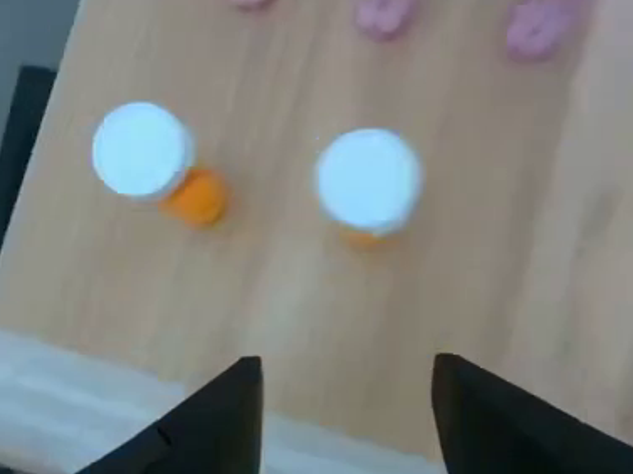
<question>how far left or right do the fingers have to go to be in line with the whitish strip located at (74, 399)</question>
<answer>Left 3.7 inches</answer>
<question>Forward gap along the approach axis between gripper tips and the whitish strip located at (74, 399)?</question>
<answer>3.2 inches</answer>
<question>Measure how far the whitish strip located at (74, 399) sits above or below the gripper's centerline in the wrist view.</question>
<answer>Down 2.2 inches</answer>
